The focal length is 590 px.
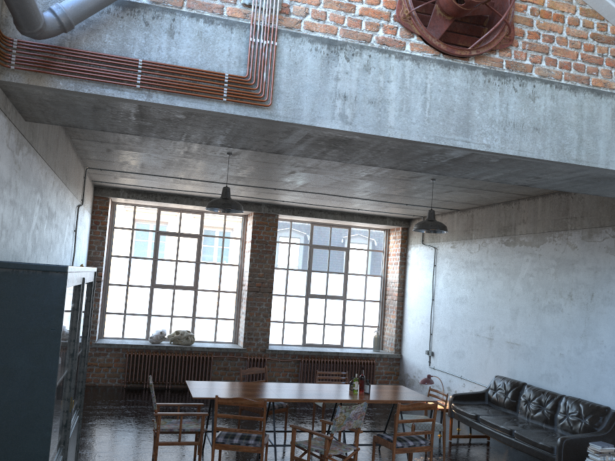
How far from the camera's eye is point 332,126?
432 cm

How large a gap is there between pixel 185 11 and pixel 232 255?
9.31 metres

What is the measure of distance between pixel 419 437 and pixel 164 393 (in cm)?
578

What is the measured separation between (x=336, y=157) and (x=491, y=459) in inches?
212

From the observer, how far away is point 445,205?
35.9 feet

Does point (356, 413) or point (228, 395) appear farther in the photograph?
point (228, 395)

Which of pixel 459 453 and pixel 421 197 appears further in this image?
pixel 421 197

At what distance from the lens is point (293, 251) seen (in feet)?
44.7

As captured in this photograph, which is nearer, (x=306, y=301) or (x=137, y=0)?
(x=137, y=0)

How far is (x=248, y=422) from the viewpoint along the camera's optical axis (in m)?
9.42

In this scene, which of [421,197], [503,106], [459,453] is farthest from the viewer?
[421,197]

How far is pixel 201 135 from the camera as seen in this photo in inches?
190

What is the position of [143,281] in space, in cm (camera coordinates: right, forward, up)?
(-351, 1266, -109)

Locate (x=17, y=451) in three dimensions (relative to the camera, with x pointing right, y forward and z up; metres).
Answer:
(-1.54, 3.14, -1.18)

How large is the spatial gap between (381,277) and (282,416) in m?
5.11

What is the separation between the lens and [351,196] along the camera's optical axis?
35.1 feet

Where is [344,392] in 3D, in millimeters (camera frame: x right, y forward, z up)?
(480, 7715, -2121)

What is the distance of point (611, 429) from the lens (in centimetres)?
695

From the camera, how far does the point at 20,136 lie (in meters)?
4.63

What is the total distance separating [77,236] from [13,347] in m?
6.56

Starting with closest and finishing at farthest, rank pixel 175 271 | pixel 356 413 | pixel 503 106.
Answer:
pixel 503 106 → pixel 356 413 → pixel 175 271

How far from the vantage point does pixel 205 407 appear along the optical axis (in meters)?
10.3

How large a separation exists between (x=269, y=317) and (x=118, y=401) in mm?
3547
